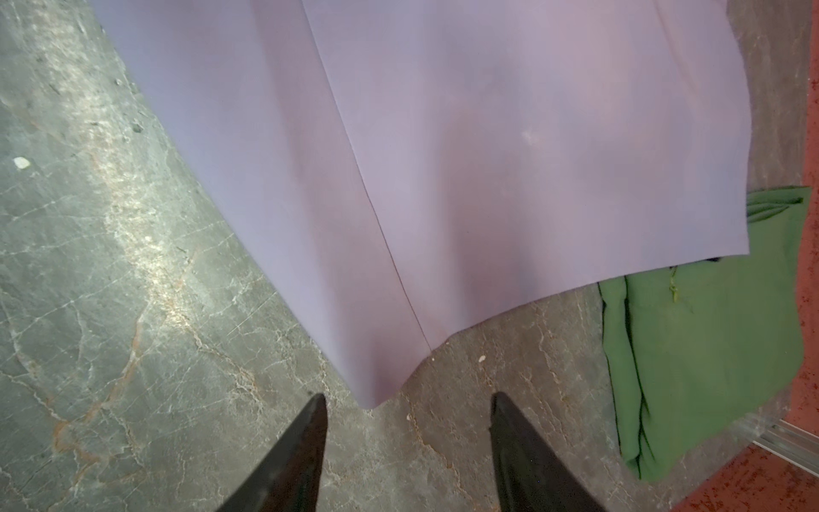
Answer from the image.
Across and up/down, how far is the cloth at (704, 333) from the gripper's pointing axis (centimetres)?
25.6 to the right, 8.2 down
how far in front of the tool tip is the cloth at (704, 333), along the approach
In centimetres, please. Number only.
13.1
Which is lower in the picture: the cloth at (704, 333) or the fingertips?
the fingertips
